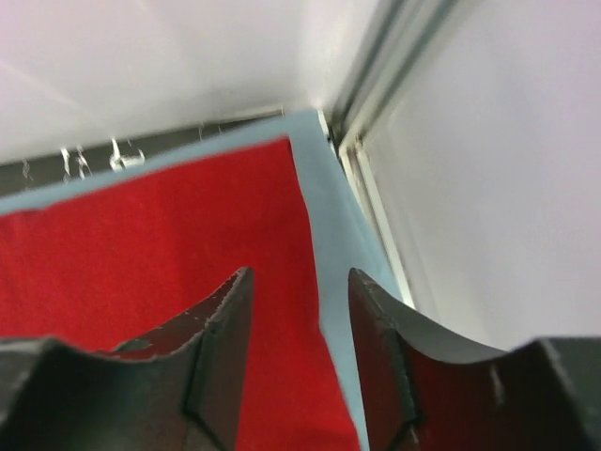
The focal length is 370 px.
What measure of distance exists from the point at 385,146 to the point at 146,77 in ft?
0.548

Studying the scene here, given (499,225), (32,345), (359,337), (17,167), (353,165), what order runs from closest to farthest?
(32,345) < (359,337) < (499,225) < (17,167) < (353,165)

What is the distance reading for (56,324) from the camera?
7.99 inches

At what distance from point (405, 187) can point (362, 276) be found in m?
0.145

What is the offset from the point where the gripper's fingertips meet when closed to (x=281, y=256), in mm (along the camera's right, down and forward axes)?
(-12, -3, 75)

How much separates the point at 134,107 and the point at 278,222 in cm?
11.4

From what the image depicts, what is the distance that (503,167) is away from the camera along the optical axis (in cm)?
16.7

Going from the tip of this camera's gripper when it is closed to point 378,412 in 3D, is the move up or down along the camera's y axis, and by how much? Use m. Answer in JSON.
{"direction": "down", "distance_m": 0.028}

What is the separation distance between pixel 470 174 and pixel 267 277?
126mm

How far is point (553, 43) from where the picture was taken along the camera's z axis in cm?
12.9

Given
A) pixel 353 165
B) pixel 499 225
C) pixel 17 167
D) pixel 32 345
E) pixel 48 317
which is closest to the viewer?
pixel 32 345

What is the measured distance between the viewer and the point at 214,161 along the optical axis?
0.227 m

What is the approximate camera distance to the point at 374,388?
0.101 m

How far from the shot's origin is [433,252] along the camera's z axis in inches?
9.80

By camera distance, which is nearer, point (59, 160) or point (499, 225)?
point (499, 225)

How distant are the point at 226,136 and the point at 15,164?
14.3 centimetres

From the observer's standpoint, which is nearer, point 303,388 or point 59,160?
point 303,388

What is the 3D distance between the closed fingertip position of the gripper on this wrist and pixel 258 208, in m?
0.087

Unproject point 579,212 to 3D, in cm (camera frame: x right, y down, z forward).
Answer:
(10.4, -0.6, 13.7)

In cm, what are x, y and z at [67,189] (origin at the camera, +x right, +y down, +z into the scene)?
(-15.0, -2.5, 23.0)

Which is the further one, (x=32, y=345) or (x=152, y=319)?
(x=152, y=319)

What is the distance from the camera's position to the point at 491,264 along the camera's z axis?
0.193 meters

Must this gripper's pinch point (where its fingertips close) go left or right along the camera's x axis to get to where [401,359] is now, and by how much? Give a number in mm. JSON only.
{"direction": "right", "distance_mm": 21}

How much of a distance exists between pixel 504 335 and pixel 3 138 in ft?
1.024

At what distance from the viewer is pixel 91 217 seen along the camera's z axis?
21.5 centimetres

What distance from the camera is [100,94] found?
204 mm

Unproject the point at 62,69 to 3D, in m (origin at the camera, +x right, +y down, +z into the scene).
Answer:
(-0.119, -0.079, 0.178)
